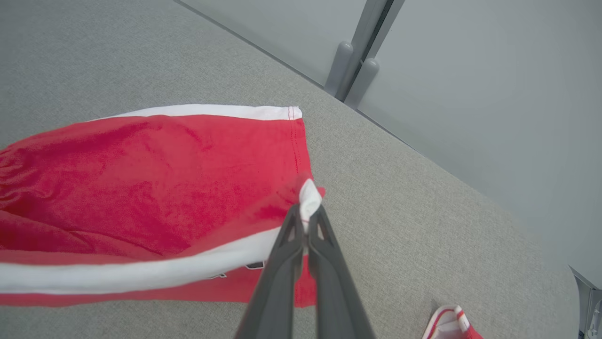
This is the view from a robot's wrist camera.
Work out whether pixel (155, 167) or pixel (173, 28) is the more distant one.

pixel (173, 28)

Work out whether pixel (277, 139) or pixel (520, 199) is the more distant one.

pixel (520, 199)

Work out whether pixel (363, 183) or pixel (388, 114) is the more distant one.

pixel (388, 114)

Pixel (530, 277) is how far from the camera? Report lengths in centimetres.

29.5

Determine the distance from pixel (277, 139) to pixel (173, 28). Report lengths in centimetres.

23.3

How far is pixel (363, 183) located from pixel (155, 167)? Report lengths in centimetres.

23.3

